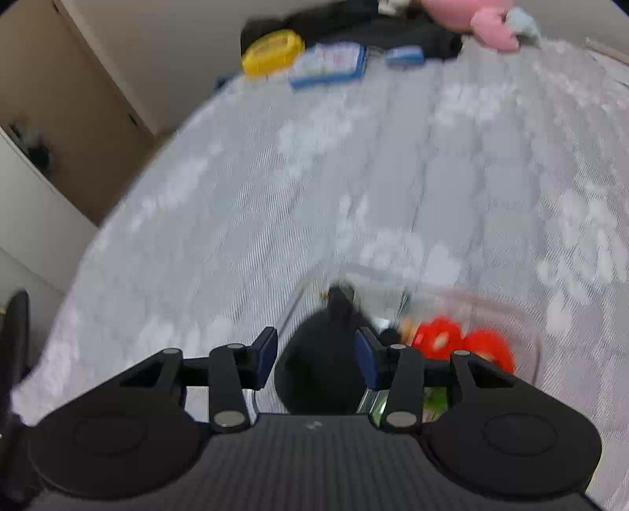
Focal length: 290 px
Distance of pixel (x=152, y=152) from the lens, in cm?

Roughly 185.4 cm.

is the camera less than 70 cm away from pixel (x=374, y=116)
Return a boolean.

True

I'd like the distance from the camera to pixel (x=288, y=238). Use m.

Close to 0.324 m.

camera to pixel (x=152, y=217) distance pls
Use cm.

It's about 43.7 cm away.

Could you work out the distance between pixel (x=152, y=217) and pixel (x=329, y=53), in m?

Roughly 0.469 m.

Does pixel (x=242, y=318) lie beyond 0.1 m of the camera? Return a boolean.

True

